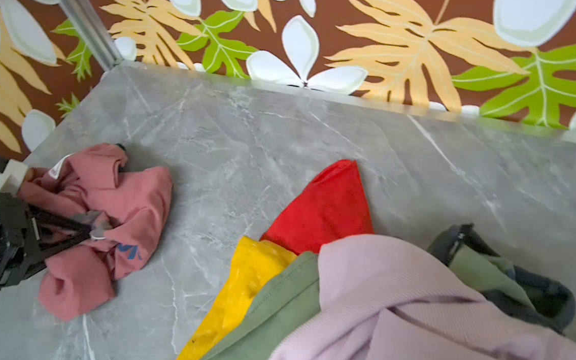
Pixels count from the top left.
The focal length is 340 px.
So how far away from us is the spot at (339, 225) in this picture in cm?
38.2 cm.

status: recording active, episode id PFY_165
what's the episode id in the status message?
the episode id is PFY_165.

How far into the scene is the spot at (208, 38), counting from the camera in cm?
63.8 cm.

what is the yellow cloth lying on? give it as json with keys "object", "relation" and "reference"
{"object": "yellow cloth", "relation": "on", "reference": "grey marbled surface"}

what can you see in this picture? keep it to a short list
gripper, several coloured cloths or clothes, grey marbled surface, floral patterned backdrop

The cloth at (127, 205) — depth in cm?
44.9 cm.

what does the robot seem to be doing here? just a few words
picking up or sorting clothes

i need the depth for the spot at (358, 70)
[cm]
54.4 cm.

